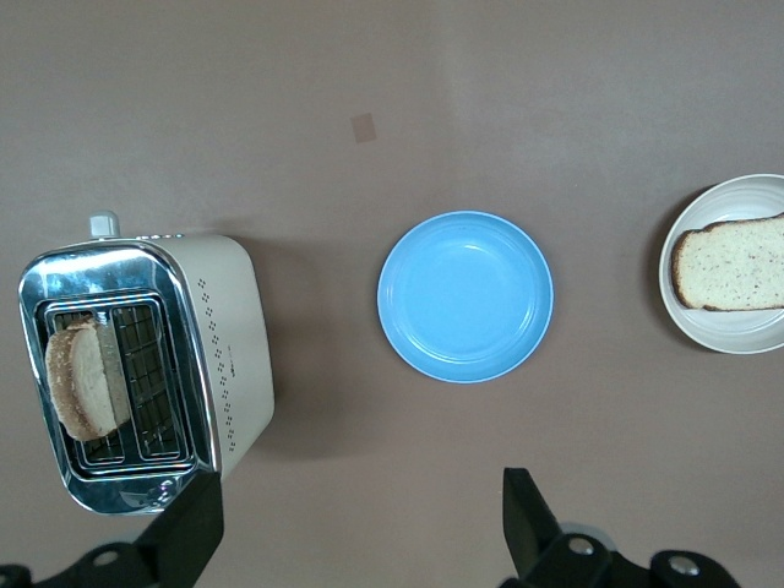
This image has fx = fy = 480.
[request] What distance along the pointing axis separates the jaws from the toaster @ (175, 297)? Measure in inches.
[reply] 9.3 inches
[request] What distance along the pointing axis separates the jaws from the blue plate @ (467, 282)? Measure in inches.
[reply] 15.5 inches
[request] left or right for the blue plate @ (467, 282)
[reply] Right
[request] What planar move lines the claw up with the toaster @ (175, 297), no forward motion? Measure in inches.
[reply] 6.9 inches to the left / 1.7 inches up
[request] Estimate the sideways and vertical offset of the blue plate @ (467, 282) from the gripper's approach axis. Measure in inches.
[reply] 3.6 inches to the right / 1.9 inches up
